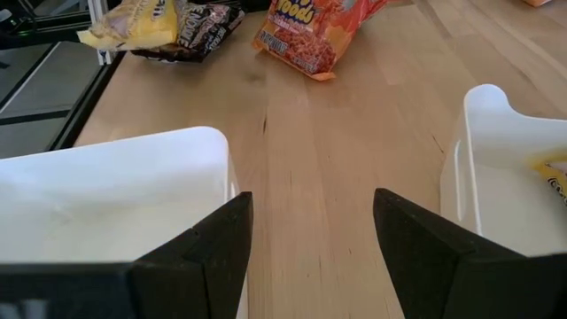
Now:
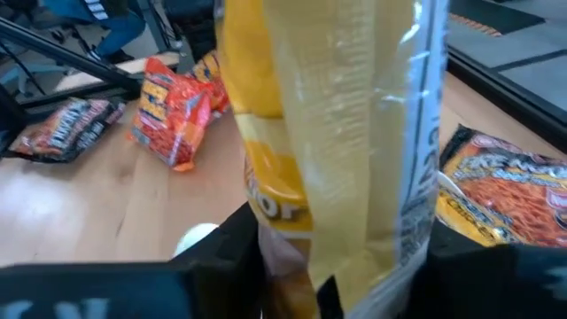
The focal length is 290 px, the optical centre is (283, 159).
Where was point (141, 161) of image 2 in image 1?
[271, 69]
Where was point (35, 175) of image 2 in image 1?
[161, 73]
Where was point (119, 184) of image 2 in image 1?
[252, 87]
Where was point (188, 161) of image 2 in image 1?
[327, 71]
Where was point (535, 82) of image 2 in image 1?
out of view
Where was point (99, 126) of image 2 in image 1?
[223, 30]
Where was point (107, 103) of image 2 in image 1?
[228, 8]
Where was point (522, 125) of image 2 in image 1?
out of view
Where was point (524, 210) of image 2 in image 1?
out of view
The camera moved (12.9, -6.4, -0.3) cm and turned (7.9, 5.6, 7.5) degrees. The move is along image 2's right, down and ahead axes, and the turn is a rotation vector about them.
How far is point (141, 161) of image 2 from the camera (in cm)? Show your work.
Same point in image 1: (271, 69)
Lens distortion: small
Corrected for the turn = (271, 69) rotated by (-7.9, -5.6, -7.5) degrees = (234, 115)
Shift in x = 234 − 141 = 93 px
Pixels from centre = 234 − 283 = -49 px
Depth = (focal length × move right − pixels from centre × move ahead) ÷ shift = (290 × 12.9 − (-49) × (-0.3)) ÷ 93 = (3741 − 14.7) ÷ 93 = 3726.3 ÷ 93 = 40.1 cm
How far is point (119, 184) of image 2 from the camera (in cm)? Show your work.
Same point in image 1: (252, 87)
Lens distortion: small
Corrected for the turn = (252, 87) rotated by (-7.9, -5.6, -7.5) degrees = (218, 134)
Shift in x = 218 − 119 = 99 px
Pixels from centre = 218 − 283 = -65 px
Depth = (focal length × move right − pixels from centre × move ahead) ÷ shift = (290 × 12.9 − (-65) × (-0.3)) ÷ 99 = (3741 − 19.5) ÷ 99 = 3721.5 ÷ 99 = 37.6 cm
